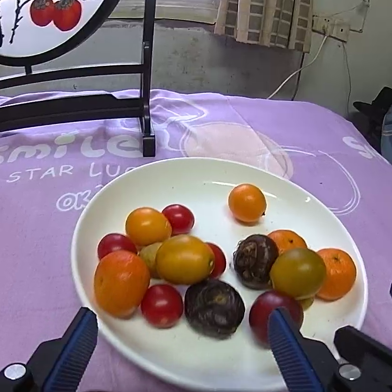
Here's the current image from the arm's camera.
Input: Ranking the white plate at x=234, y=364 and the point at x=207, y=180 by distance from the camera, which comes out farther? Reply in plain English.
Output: That's the point at x=207, y=180.
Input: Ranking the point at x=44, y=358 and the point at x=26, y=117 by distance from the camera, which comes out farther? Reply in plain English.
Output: That's the point at x=26, y=117.
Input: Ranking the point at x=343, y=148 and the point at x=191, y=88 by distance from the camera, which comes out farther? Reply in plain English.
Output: That's the point at x=191, y=88.
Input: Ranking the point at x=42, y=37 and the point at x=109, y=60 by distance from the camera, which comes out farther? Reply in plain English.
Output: That's the point at x=109, y=60.
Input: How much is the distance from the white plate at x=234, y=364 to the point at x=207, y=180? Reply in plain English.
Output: 204 millimeters
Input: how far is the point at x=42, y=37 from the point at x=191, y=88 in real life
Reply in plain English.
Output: ~798 millimeters
